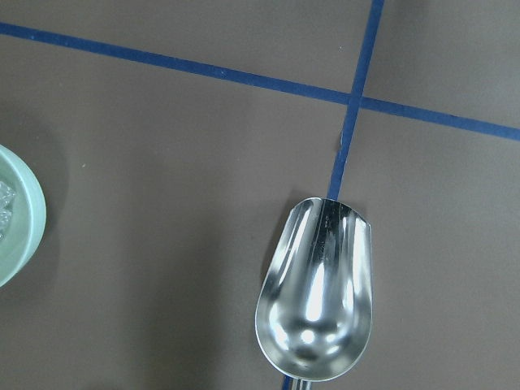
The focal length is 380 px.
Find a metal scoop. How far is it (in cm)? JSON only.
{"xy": [313, 317], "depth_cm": 31.8}
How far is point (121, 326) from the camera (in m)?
0.350
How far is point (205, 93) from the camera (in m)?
0.328
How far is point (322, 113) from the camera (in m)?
0.328
